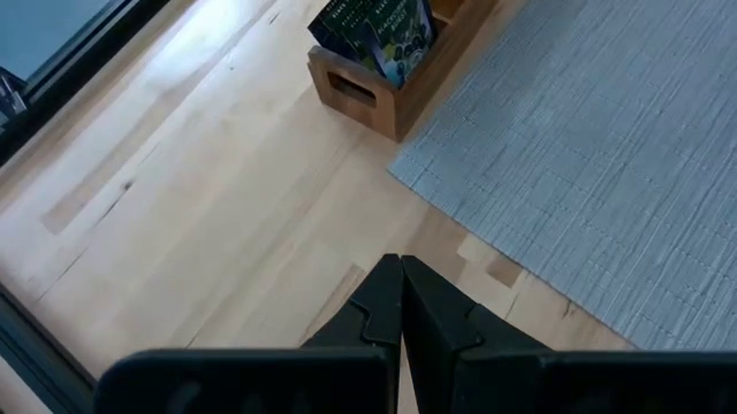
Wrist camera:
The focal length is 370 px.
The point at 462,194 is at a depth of 11 in.
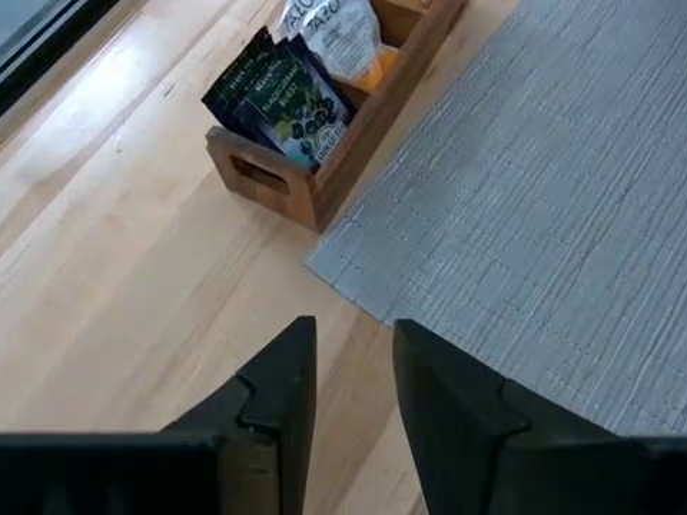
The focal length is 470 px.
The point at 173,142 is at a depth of 14 in.
